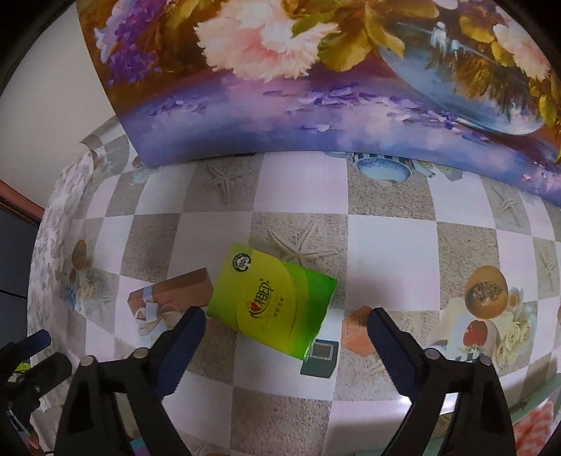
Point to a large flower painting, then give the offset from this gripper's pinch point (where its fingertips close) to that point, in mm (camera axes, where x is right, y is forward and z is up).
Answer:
(315, 81), offset (19, -22, 143)

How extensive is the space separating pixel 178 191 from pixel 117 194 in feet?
0.354

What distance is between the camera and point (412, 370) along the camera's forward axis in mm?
57

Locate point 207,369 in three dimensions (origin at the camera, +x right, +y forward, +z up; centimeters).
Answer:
(-5.4, 12.7, -8.6)

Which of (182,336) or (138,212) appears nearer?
(182,336)

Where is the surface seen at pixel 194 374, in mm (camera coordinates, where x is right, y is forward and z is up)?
(-65, 127, -93)

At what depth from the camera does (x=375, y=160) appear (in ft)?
0.483

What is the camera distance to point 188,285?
0.481 feet

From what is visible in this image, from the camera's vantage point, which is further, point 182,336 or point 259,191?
point 259,191

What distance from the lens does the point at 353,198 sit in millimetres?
142

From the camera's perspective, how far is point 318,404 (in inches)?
4.29

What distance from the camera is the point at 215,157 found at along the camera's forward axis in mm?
175

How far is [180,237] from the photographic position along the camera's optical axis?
0.522ft

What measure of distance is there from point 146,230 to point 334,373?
191mm

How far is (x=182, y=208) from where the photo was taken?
0.546ft

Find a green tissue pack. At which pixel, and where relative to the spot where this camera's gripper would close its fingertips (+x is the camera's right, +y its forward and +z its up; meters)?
(271, 307), offset (-0.007, -0.021, 0.005)

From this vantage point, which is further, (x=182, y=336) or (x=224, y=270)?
(x=224, y=270)

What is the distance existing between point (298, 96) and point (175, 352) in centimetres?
16.0
